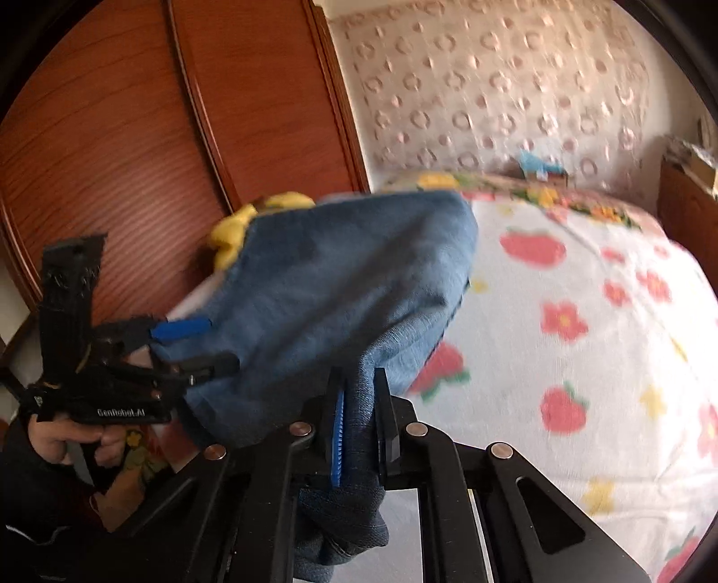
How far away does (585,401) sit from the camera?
0.129 meters

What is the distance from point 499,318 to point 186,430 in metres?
0.250

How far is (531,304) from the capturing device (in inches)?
7.98

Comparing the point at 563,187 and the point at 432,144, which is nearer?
the point at 563,187

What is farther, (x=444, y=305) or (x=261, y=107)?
(x=261, y=107)

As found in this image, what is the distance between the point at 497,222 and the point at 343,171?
3.620 ft

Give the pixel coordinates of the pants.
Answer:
[341,286]

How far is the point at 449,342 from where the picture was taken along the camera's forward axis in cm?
19.6

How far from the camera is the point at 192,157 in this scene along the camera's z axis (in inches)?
26.08

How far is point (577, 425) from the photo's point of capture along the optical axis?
0.391ft

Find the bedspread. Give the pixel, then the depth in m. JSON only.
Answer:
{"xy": [584, 323], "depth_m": 0.172}

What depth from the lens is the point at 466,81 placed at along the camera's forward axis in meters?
1.319

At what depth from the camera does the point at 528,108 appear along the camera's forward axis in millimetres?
1232

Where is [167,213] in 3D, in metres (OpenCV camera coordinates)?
(-0.560, -0.280, 0.652)

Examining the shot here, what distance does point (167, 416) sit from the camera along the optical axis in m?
0.147

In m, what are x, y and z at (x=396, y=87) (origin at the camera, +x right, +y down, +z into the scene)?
(0.294, -1.636, 1.581)

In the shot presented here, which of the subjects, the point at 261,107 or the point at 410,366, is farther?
the point at 261,107

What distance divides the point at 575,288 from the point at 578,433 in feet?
0.478

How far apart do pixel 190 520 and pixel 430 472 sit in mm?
60
